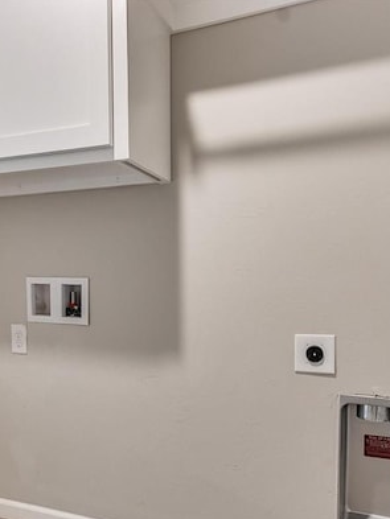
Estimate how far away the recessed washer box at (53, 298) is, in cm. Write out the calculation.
Opposite edges: (26, 301), (89, 301)
Physical size ≈ 24.8 cm
Size in pixels = 89 − 26 = 63 px
Focal length ≈ 460 px
Depth = focal length × physical size / size in pixels = 460 × 24.8 / 63 = 181.1 cm
